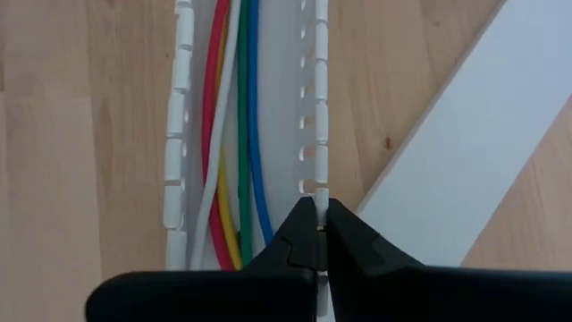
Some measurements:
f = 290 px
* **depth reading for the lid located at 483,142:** 14.8 centimetres
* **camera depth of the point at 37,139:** 14.8 centimetres
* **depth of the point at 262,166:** 13.7 centimetres
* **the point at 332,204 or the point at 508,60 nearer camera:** the point at 332,204
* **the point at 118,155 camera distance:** 14.8 centimetres
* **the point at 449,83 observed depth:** 14.9 centimetres
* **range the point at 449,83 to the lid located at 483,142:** 3.5 centimetres
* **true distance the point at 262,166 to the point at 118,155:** 7.6 centimetres
